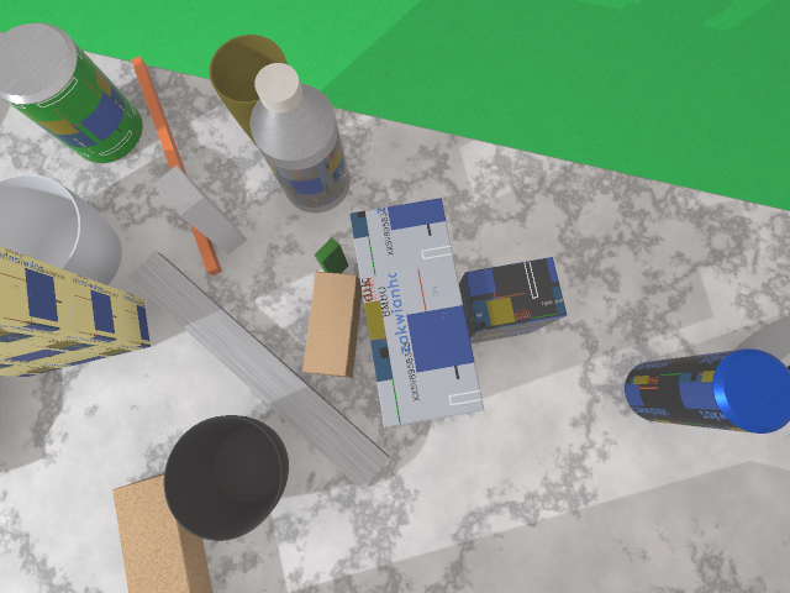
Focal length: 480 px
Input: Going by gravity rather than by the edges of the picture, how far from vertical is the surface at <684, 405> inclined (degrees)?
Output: Approx. 0 degrees
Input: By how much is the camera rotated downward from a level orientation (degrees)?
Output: Approx. 79 degrees
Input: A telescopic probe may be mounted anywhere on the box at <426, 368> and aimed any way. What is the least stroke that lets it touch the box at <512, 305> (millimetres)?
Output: Approx. 8 mm
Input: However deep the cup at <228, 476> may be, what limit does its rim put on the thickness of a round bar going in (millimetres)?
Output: Approx. 87 mm
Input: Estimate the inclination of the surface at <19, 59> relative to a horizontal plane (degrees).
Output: Approx. 0 degrees
